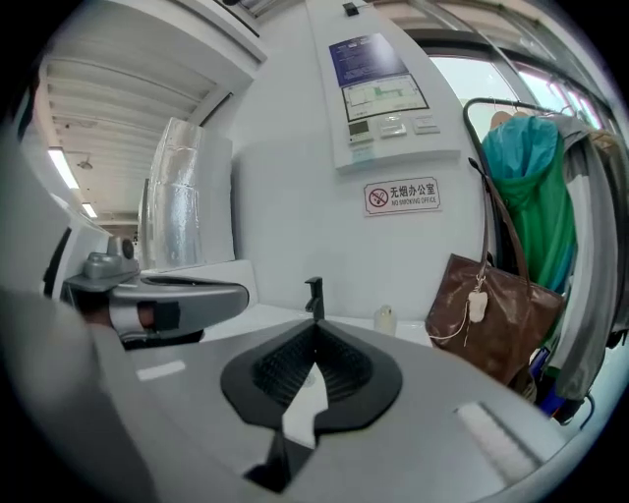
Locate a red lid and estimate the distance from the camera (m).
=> Red lid not visible
Point to a no-smoking sign.
=> (400, 196)
